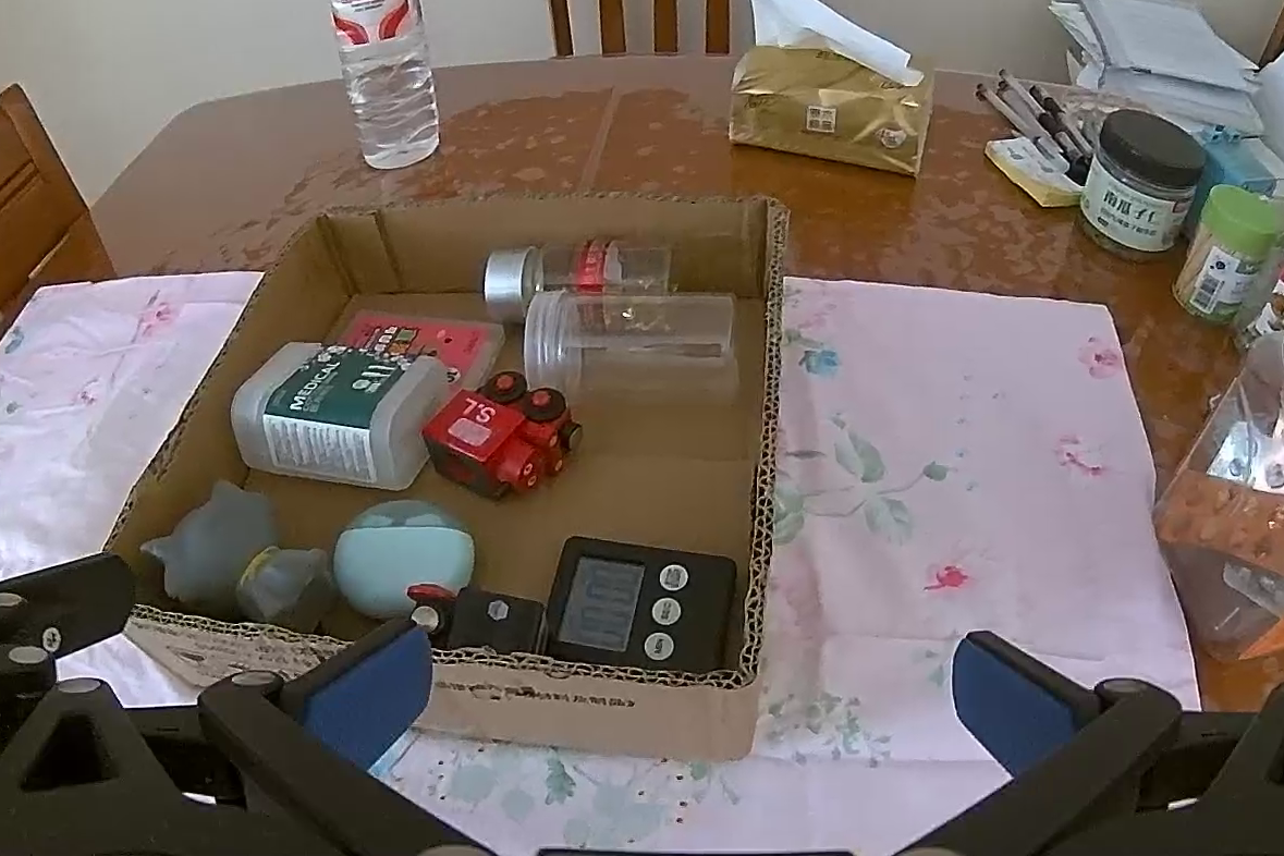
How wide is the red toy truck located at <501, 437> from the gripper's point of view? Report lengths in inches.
2.5 inches
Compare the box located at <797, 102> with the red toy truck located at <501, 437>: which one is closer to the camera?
the red toy truck
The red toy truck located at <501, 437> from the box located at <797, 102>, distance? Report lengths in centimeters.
31.8 centimeters
